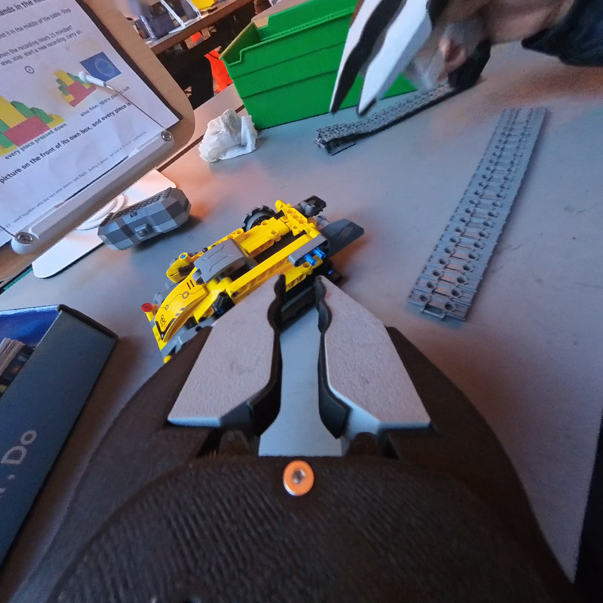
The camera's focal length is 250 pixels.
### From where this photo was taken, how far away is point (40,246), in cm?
Point (40,246) sits about 26.0 cm away.

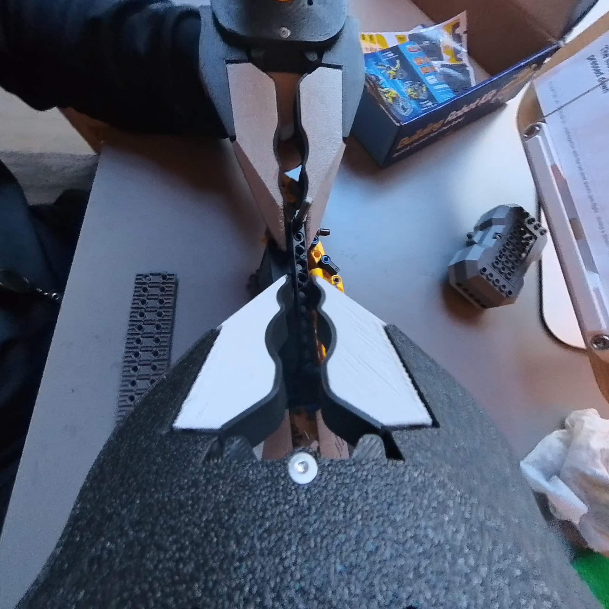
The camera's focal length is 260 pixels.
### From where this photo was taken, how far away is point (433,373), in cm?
Point (433,373) sits about 7.8 cm away.

